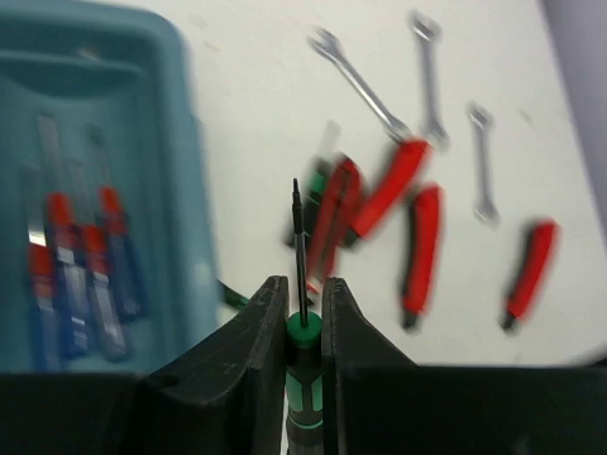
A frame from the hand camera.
Give the depth of the white table seen at (258, 0) relative to the camera. (in millimeters) -> 515 mm
Tell me the distance from the camera to the teal-blue plastic tray seen at (176, 114). (in millimeters) -> 347 mm
If I drew a straight line from the teal-blue plastic tray seen at (176, 114) to the white table seen at (258, 0), how long would it be, in millimeters? -> 234 mm
What is the depth value of the spot at pixel (141, 195), in millimeters? -> 378 mm
What's the z-distance of the spot at pixel (238, 292) from the camera, in millimeters? -> 426 mm
Which is closer to where the photo was taken from, the black-and-green-handled screwdriver seen at (304, 367) or the spot at pixel (120, 106)? -> the black-and-green-handled screwdriver seen at (304, 367)
